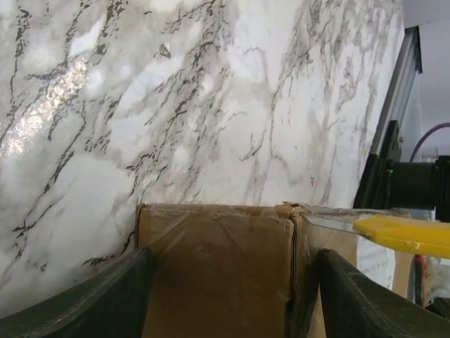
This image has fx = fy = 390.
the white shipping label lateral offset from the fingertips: right by 71 millimeters
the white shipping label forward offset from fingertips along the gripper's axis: 26 millimeters
